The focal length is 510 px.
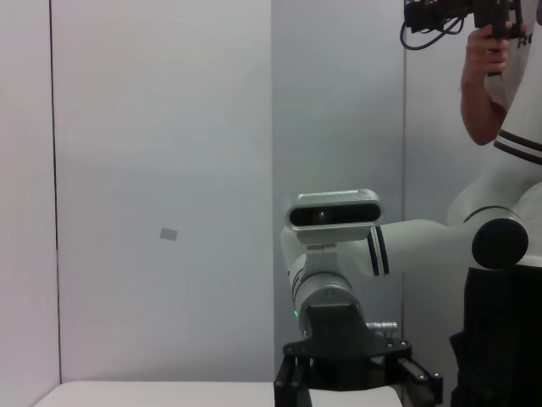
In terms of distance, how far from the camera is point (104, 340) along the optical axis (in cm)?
84.3

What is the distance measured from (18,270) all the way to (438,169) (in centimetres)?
104.3

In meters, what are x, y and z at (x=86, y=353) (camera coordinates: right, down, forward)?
(-0.287, 0.237, 0.836)

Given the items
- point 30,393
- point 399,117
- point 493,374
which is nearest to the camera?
point 30,393

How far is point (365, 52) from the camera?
1.339 metres

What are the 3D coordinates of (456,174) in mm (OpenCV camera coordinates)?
(509, -84, 1380)

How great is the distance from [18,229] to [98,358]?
24.8 cm

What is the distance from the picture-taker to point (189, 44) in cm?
86.4

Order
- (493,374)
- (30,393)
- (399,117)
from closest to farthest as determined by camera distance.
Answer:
(30,393) → (493,374) → (399,117)

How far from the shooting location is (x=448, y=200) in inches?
54.39

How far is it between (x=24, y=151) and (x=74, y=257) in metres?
0.182

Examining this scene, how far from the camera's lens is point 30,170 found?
2.517 feet

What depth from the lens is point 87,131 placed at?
830mm

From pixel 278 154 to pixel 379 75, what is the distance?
338 millimetres

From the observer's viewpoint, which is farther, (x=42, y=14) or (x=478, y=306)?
(x=478, y=306)

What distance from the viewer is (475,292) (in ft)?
3.466

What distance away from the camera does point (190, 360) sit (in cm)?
87.6

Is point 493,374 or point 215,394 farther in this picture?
point 493,374

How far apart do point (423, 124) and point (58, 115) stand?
0.923 meters

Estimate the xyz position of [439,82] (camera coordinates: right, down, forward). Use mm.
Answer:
(459, -324, 1367)

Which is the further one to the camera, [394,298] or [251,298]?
[394,298]

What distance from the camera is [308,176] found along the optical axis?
132.3cm

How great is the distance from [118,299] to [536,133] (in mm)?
668
